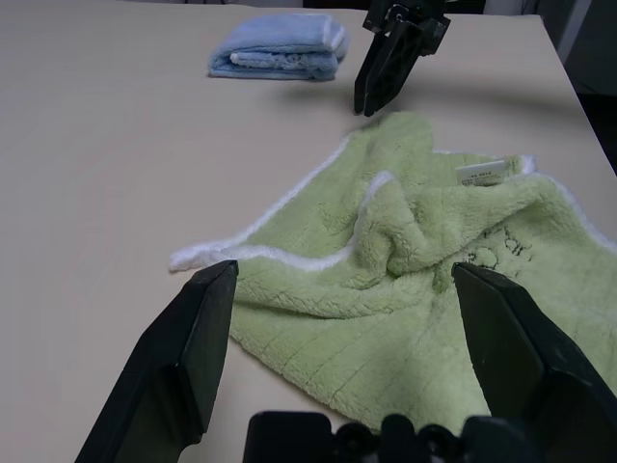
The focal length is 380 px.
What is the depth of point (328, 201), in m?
0.285
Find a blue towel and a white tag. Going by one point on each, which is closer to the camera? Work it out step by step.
Blue towel: pixel (292, 45), depth ≈ 47.7 cm
White tag: pixel (485, 174), depth ≈ 22.3 cm
Compare the depths: 22.3 < 47.7
Closer to the camera: white tag
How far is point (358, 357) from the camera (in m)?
0.190
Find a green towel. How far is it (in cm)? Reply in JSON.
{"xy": [345, 306], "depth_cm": 20.9}
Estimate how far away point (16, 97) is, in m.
0.476
